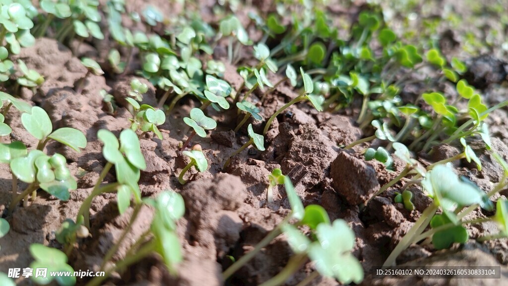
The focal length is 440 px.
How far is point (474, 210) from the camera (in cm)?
15.6
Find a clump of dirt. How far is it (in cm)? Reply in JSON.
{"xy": [353, 178], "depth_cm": 14.7}
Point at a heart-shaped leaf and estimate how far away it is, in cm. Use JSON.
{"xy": [132, 148], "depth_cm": 12.3}
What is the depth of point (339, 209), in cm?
15.1
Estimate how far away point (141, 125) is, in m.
0.162
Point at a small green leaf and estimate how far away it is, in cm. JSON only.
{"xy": [293, 200], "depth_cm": 11.7}
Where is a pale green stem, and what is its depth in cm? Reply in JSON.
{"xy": [121, 237], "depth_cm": 12.0}
